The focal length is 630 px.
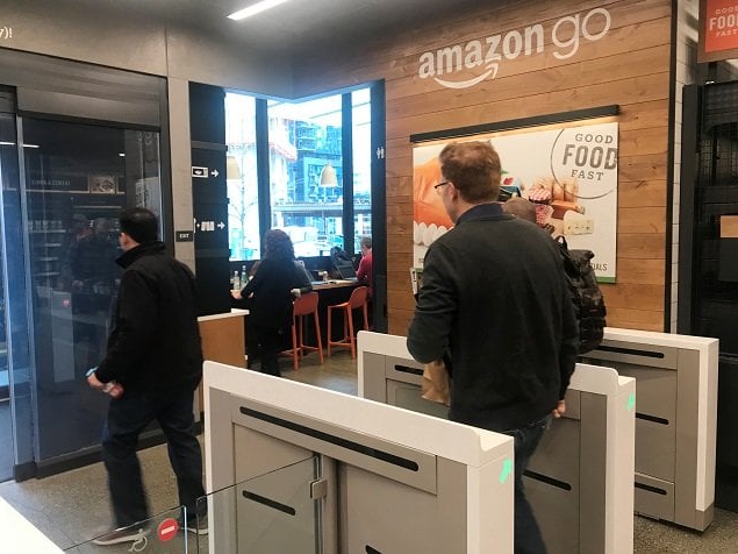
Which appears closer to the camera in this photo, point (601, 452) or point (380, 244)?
point (601, 452)

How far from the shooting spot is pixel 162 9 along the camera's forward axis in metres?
4.11

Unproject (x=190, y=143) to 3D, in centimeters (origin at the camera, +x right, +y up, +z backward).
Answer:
(-127, 94, -447)

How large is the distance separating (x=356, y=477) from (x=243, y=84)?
3807mm

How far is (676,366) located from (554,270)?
4.74ft

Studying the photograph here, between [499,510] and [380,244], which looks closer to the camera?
[499,510]

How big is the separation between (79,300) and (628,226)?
3.33 m

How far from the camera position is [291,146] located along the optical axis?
8.27 metres

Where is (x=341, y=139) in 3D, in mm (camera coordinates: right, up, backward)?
(-370, 1826, -8367)

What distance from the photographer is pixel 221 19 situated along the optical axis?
4.35 m

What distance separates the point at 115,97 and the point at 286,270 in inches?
77.5

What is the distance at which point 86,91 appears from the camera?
391cm

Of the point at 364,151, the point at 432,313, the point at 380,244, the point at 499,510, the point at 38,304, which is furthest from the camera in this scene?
the point at 364,151

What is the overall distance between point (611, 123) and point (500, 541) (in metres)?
2.66

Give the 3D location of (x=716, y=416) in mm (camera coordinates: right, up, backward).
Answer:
(1688, -675, -3068)

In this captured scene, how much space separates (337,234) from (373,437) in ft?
23.2

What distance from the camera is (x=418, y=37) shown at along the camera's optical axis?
429 cm

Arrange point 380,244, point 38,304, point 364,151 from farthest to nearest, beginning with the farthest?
point 364,151, point 380,244, point 38,304

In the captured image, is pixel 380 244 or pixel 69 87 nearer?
pixel 69 87

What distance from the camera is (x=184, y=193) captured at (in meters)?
4.43

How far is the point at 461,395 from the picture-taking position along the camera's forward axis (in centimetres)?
180

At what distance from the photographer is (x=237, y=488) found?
1.83 m

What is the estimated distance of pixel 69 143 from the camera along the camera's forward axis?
3.89 metres
